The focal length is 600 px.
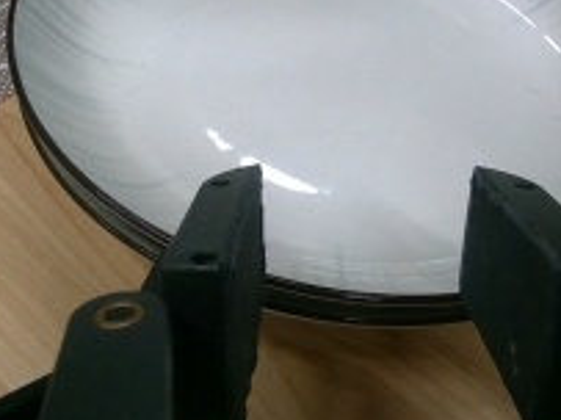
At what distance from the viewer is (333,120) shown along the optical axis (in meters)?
0.178

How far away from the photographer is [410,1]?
0.206m

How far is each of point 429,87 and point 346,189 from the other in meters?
0.049

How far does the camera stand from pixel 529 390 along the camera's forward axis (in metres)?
0.076

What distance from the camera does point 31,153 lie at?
0.572ft

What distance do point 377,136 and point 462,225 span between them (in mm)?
36

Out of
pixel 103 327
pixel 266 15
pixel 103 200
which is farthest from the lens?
pixel 266 15

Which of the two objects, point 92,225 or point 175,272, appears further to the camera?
point 92,225

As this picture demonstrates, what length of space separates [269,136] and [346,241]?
3.9 cm

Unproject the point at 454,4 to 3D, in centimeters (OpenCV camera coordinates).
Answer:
(6.1, -7.2, 20.6)

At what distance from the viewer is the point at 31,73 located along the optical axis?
0.462 ft

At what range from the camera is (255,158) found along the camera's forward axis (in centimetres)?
16.7

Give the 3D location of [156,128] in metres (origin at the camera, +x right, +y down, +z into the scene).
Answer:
(-0.034, -0.022, 0.166)

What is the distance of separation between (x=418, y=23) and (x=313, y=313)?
0.419ft

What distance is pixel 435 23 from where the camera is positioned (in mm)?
202

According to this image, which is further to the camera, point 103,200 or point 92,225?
point 92,225

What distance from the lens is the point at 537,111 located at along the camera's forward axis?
0.585 feet

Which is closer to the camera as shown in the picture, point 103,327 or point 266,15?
point 103,327

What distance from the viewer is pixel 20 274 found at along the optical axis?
0.500 ft

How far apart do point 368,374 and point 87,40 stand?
117 millimetres

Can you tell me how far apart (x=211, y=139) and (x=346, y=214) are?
0.141 ft

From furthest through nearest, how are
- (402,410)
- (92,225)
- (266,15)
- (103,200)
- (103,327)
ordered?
1. (266,15)
2. (92,225)
3. (402,410)
4. (103,200)
5. (103,327)

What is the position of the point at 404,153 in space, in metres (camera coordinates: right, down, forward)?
(0.036, -0.017, 0.173)
